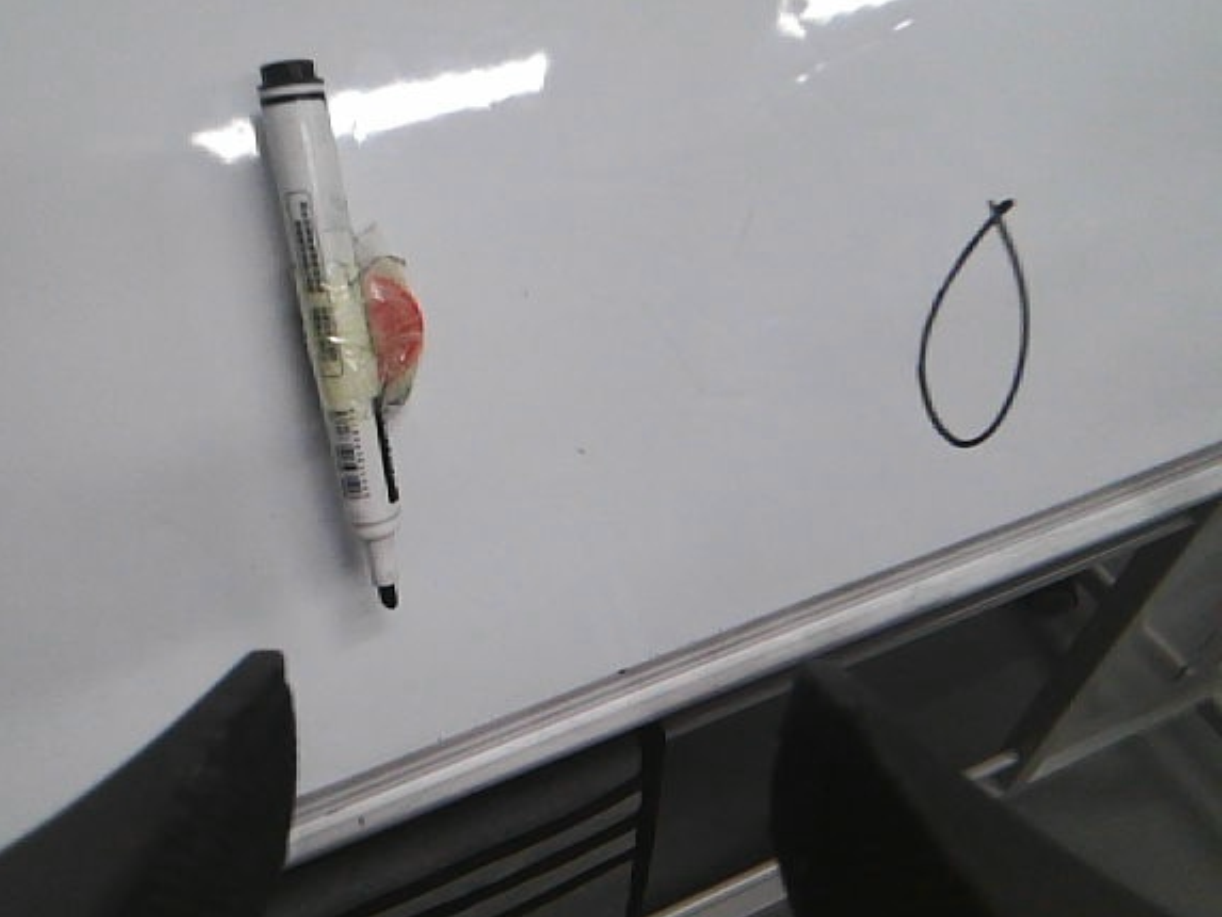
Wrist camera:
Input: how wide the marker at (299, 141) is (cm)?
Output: It's about 1.5 cm across.
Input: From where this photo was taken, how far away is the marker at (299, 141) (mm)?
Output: Close to 239 mm.
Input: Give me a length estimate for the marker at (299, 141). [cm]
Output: It's about 13.5 cm long.
